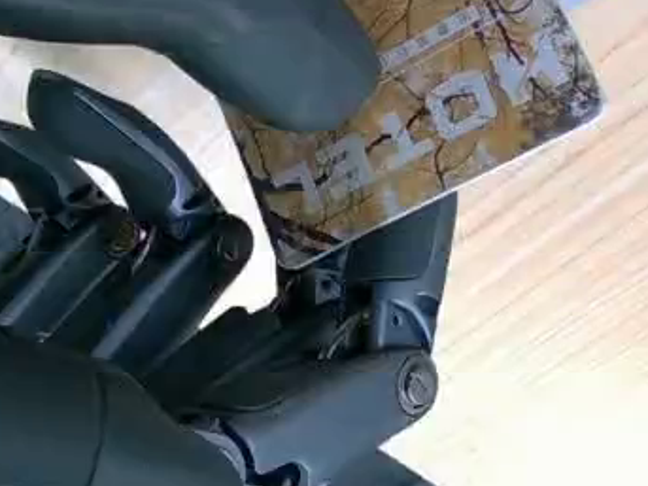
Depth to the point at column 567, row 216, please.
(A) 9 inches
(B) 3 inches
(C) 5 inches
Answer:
A
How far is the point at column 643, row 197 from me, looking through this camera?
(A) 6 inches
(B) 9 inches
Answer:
B
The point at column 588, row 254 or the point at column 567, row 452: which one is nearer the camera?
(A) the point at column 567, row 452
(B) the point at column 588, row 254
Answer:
B
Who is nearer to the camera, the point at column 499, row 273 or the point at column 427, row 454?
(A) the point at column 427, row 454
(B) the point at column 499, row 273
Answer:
B
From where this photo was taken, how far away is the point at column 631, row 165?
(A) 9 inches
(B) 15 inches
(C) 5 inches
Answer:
A
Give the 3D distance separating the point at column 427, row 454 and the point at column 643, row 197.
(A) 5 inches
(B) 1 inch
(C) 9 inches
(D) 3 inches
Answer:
A
